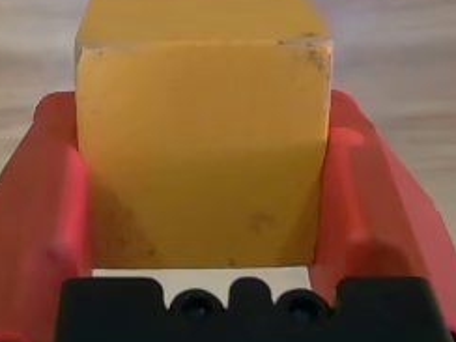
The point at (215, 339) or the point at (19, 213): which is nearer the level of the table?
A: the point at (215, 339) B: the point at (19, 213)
B
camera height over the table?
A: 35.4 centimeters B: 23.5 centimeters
B
